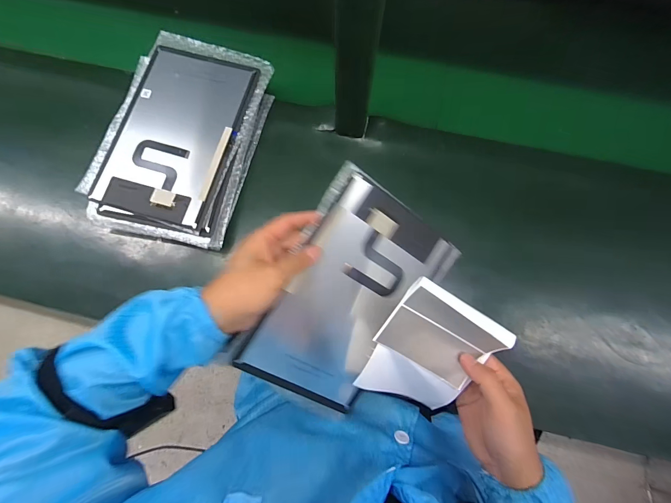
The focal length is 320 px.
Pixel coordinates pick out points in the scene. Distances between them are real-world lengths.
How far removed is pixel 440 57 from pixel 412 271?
16.24 inches

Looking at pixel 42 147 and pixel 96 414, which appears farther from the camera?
pixel 42 147

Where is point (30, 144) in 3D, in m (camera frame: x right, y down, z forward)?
(-0.508, -0.179, 0.529)

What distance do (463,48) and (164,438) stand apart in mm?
1291

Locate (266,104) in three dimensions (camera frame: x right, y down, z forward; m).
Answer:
(-0.112, -0.241, 0.517)

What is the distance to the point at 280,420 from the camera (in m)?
0.364

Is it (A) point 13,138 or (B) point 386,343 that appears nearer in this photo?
(B) point 386,343

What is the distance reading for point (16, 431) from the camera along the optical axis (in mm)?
249

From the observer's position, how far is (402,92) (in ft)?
1.998

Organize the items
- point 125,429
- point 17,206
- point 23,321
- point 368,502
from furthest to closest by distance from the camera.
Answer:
point 23,321 > point 17,206 > point 125,429 > point 368,502

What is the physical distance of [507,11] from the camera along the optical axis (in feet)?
1.572

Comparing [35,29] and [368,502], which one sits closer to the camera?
[368,502]

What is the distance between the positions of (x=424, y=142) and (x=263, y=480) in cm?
48.5

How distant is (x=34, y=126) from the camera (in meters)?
0.543

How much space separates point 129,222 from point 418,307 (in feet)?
1.307

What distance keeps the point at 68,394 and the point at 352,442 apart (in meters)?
0.295

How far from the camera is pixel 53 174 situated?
0.509 m

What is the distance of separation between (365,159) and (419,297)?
0.859ft

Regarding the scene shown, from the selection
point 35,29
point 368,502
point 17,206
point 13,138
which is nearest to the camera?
point 368,502

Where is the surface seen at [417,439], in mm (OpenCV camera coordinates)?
(109, 249, 424)

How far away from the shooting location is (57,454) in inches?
9.82

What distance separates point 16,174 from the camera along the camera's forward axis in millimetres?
501

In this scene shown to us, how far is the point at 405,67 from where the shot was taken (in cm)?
58.9
